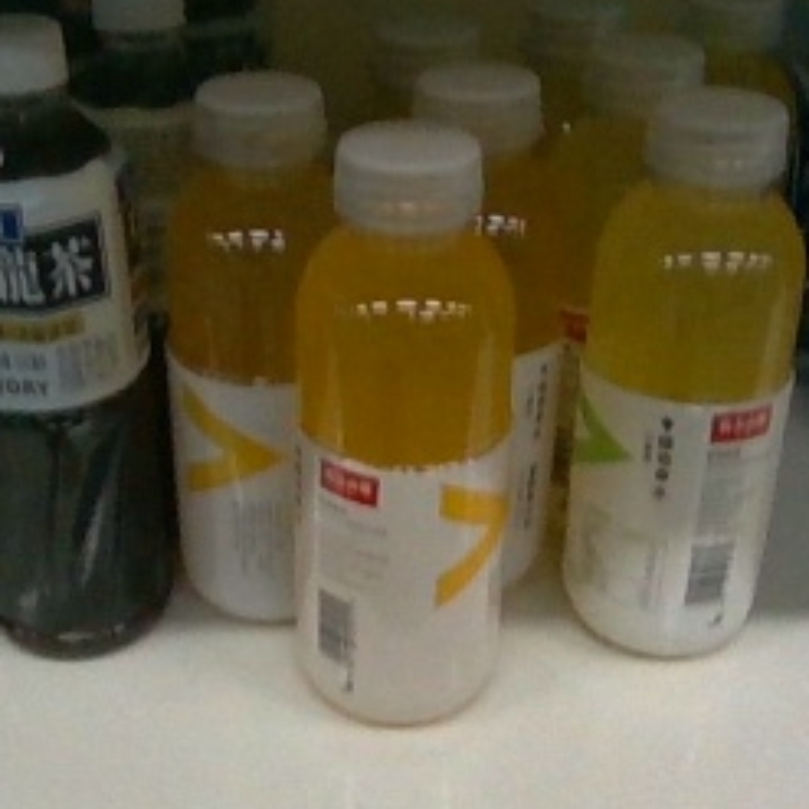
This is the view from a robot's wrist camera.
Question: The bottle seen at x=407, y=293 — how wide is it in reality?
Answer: Roughly 2.3 inches.

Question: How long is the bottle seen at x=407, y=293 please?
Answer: Roughly 7.3 inches.

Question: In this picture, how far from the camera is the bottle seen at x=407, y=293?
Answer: Roughly 14.0 inches.

